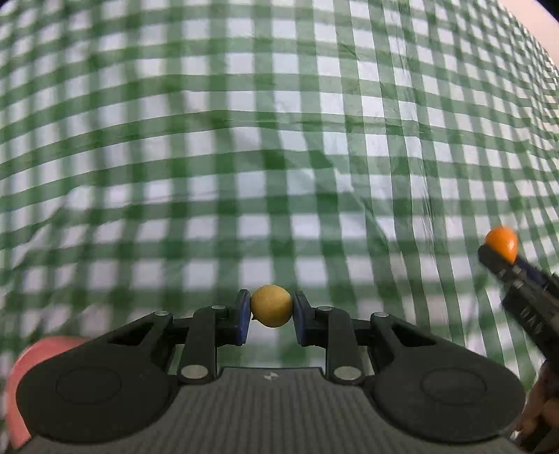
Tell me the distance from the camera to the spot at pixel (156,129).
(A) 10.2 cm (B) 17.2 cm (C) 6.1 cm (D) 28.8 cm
D
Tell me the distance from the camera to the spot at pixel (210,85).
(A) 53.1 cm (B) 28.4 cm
B
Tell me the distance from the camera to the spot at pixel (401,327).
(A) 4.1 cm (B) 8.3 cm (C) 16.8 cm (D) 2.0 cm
B
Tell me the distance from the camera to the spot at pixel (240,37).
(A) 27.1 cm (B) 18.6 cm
A
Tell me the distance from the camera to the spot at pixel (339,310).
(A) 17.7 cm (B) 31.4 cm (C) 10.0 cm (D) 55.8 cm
C
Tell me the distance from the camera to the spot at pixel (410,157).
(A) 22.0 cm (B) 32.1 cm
B
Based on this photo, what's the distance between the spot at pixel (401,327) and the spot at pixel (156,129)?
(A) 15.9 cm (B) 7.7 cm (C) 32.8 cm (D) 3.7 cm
C
